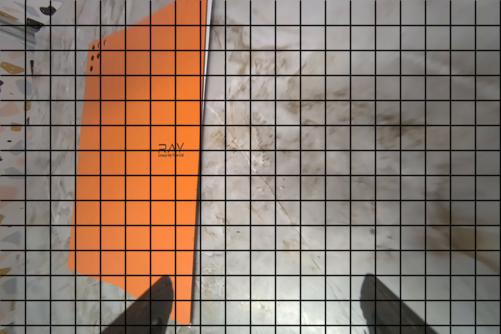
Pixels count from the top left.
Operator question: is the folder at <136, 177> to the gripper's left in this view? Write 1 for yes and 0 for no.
1
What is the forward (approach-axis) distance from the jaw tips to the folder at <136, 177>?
155 mm
